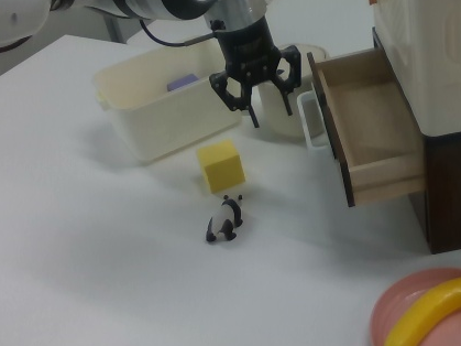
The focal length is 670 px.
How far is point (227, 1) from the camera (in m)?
0.874
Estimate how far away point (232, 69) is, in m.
0.961
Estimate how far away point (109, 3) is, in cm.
83.2
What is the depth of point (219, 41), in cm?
93.1
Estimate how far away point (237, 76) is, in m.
0.968
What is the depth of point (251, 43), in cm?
92.1
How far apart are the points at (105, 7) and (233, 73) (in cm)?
20.6
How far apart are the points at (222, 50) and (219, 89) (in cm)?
6.3
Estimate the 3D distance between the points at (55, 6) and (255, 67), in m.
0.295
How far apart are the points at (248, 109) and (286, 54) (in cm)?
10.2
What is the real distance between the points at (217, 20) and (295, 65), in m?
0.147
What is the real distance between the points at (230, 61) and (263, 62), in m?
0.052
